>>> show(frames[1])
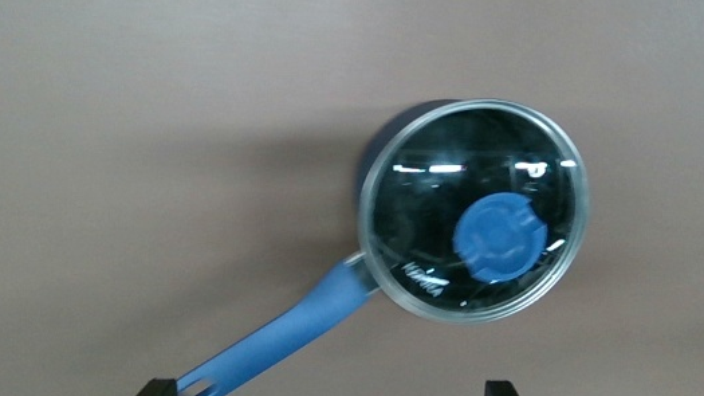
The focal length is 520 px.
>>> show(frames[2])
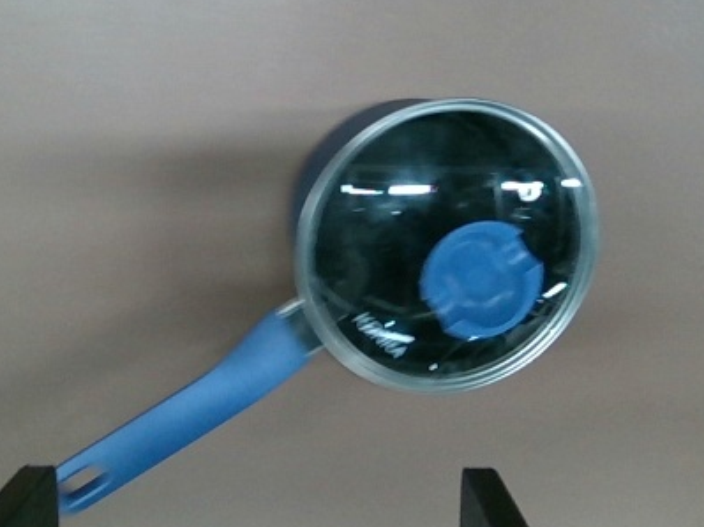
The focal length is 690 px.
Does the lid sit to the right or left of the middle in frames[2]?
right
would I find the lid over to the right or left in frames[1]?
right
